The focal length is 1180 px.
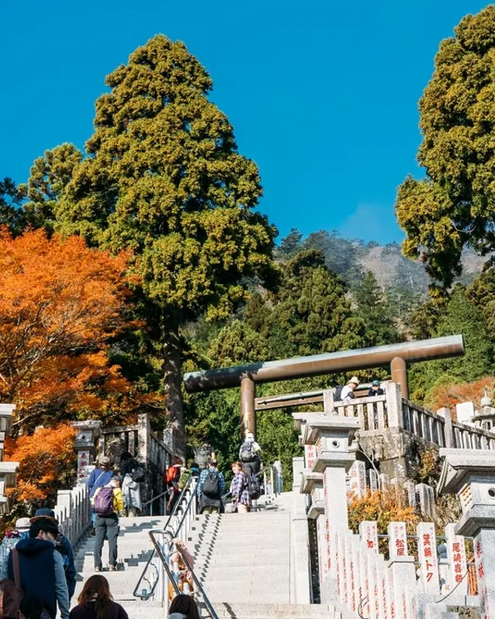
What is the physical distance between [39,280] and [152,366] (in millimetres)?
9699

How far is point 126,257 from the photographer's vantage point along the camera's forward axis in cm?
2687

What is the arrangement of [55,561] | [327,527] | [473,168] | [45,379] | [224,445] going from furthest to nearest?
[224,445], [473,168], [45,379], [327,527], [55,561]

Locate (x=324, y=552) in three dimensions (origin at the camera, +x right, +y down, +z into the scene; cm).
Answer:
(92, 290, 1431)

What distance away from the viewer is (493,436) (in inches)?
953

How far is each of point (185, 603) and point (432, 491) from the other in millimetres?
13422

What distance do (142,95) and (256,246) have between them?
558 centimetres

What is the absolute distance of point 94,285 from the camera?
23.7 m

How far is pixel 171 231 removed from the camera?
30.4 metres

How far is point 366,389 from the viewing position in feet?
92.7

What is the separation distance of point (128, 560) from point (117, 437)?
329 inches

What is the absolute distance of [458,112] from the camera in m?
28.3

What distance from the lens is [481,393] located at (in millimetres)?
40688

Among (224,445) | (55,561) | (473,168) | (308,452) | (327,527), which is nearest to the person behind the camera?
(55,561)

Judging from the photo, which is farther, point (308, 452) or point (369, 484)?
point (369, 484)

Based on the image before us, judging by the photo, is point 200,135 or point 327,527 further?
point 200,135

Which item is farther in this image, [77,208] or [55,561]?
[77,208]

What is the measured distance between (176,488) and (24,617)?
14751mm

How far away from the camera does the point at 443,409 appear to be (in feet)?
79.6

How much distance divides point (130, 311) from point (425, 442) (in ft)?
30.9

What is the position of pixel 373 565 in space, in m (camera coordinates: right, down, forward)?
(1.27, 2.57, 12.05)

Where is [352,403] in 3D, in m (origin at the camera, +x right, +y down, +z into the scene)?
(2.08, 1.85, 23.53)

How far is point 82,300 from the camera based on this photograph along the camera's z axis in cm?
2337
